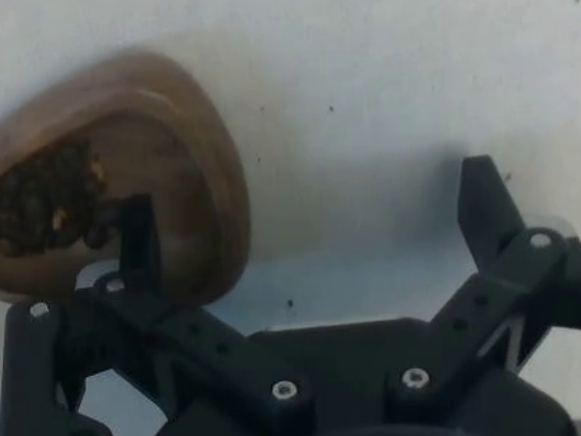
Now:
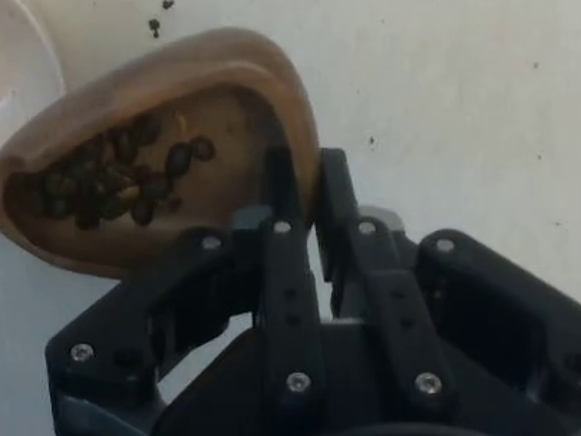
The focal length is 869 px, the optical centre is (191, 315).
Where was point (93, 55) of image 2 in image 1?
out of view
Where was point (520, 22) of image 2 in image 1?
[468, 127]
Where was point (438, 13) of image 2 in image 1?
[339, 137]
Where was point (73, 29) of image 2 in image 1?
out of view
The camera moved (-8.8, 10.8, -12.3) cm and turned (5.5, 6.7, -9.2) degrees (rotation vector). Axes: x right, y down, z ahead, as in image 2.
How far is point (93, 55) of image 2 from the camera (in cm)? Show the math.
Match in image 1: out of view, so can't triangulate
Estimated depth ~ 39.2 cm
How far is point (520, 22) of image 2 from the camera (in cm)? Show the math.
Match in image 1: (468, 127)
Lens distortion: small
Without the rotation = (468, 127) rotated by (-5.5, -6.7, 9.2) degrees = (376, 253)
Parallax in y = 253 - 22 = 231 px
Pixels from centre = 253 - 315 = -62 px
Depth = (focal length * move down - pixels from centre * move ahead) / parallax = (869 * 10.8 - (-62) * (-12.3)) / 231 = (9385.2 - 762.6) / 231 = 8622.6 / 231 = 37.3 cm
